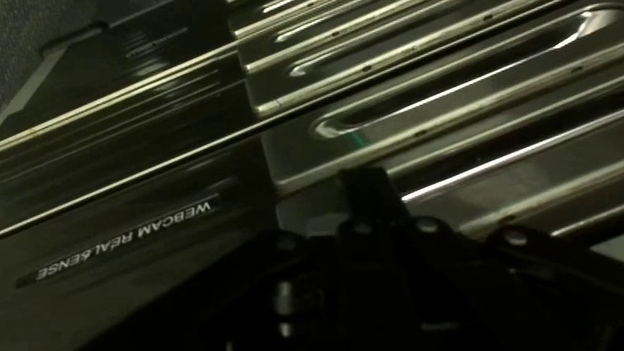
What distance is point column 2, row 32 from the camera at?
About 102.2 centimetres
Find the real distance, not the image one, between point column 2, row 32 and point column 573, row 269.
About 117.4 centimetres
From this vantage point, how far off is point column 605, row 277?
About 10.6 centimetres
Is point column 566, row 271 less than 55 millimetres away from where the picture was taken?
No
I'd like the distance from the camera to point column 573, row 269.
About 10.9 centimetres
